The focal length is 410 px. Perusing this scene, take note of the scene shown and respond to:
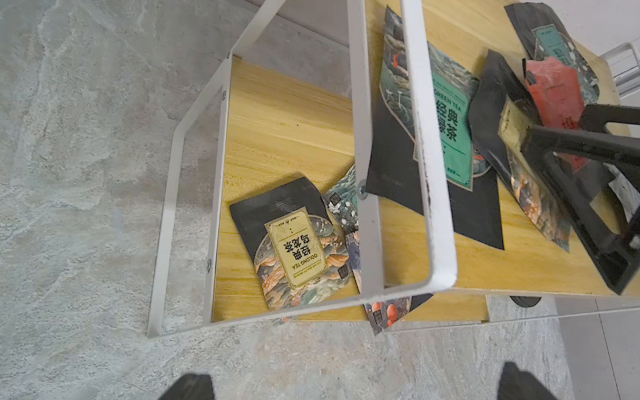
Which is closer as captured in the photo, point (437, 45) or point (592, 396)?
point (437, 45)

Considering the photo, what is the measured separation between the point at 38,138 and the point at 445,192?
1.310 feet

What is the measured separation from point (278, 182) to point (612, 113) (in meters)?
0.23

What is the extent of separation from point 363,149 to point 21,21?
419 mm

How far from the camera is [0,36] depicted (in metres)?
0.40

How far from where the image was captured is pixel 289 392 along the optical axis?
459 mm

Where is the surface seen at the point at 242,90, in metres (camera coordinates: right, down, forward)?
(-0.061, -0.083, 0.328)

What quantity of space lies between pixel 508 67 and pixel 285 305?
21.0cm

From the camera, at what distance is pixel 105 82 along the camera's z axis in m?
0.44

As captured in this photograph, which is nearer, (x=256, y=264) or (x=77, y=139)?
(x=256, y=264)

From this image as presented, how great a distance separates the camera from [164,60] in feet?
1.56

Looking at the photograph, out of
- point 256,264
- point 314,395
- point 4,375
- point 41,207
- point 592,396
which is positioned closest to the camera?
point 256,264

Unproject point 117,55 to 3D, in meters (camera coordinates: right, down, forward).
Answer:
(-0.213, -0.148, 0.449)

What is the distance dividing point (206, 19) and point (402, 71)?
0.42m

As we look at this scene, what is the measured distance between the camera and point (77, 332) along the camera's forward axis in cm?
37.9

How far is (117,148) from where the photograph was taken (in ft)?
1.41

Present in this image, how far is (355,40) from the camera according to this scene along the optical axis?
0.17m

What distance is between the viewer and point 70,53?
425 mm

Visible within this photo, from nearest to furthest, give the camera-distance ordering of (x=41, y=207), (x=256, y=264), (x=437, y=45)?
(x=437, y=45), (x=256, y=264), (x=41, y=207)

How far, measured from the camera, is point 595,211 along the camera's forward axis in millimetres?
223

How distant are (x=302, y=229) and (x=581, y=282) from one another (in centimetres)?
18.9

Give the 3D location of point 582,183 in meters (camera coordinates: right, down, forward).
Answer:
(0.156, -0.009, 0.227)
